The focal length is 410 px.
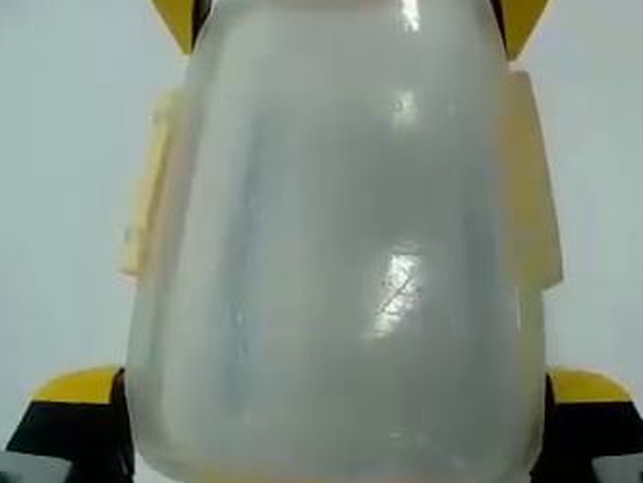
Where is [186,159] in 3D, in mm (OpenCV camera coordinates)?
(-43, -25, 122)

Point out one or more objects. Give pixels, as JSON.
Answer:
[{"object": "clear plastic food container", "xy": [340, 236]}]

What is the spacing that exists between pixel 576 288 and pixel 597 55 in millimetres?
135

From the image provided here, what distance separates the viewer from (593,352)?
0.453 feet

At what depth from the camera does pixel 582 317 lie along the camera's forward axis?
0.143 meters

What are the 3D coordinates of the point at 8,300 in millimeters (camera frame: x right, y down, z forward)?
(-204, 47, 208)

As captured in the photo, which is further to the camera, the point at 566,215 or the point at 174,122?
the point at 566,215

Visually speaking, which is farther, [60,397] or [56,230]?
[56,230]

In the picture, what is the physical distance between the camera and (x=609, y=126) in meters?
0.161

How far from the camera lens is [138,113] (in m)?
0.224

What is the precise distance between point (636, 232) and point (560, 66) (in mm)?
97

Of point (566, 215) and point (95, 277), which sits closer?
point (566, 215)

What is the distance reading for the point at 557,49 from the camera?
179mm

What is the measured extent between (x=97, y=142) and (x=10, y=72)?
0.202 meters

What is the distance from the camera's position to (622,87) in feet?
0.539

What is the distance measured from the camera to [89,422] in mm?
74

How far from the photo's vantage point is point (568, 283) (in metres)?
0.148

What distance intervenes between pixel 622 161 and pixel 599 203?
0.094 ft
